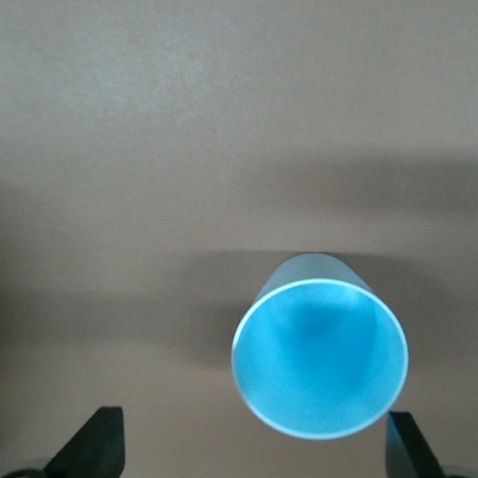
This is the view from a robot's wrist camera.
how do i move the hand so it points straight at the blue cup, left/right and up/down Right by 31 mm, up by 3 mm.
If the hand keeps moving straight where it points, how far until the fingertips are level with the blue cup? 107 mm.
